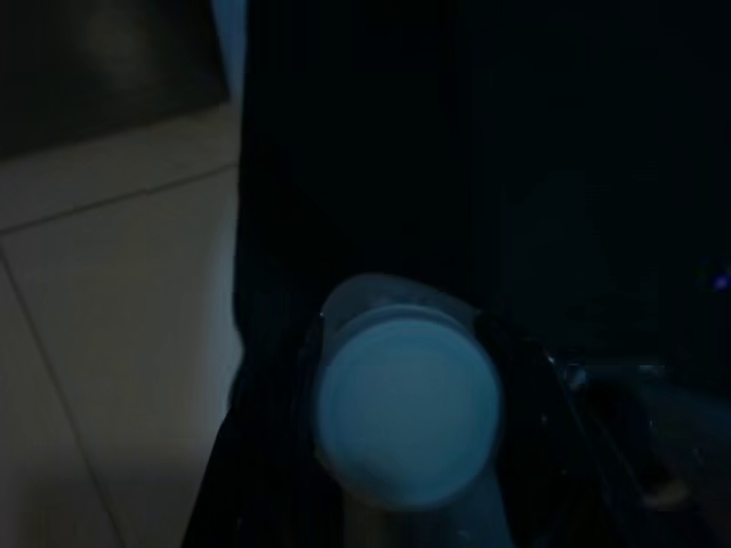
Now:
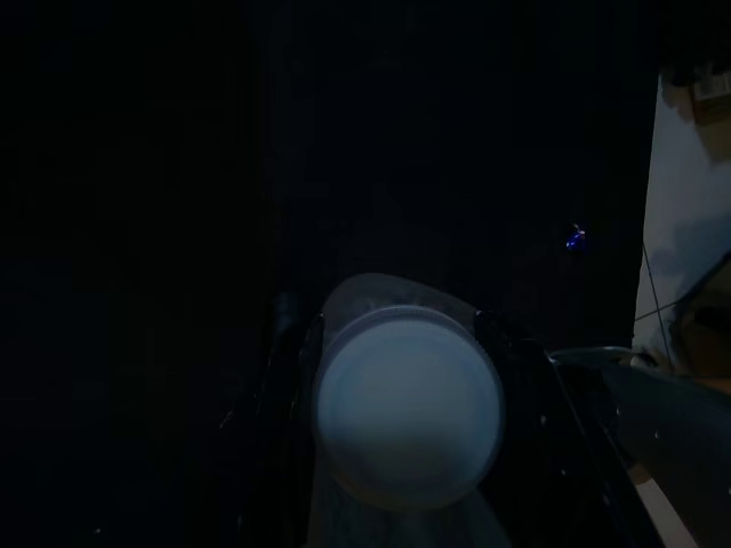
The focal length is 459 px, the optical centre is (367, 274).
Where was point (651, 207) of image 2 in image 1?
out of view
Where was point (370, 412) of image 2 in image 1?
moved
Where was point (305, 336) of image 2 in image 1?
on the gripper
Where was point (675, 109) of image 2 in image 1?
out of view
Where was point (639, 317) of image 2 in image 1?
out of view
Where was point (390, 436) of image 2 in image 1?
moved
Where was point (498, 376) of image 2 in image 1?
on the gripper
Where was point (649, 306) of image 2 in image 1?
out of view
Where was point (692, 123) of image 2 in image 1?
out of view
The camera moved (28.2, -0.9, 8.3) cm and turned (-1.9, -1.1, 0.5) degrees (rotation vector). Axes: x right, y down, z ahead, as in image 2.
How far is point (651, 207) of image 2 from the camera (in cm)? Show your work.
In image 1: out of view, so can't triangulate
Estimated depth ≈ 75.1 cm
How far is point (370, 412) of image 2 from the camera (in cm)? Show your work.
In image 1: it moved, so can't triangulate
Estimated depth ≈ 7.9 cm
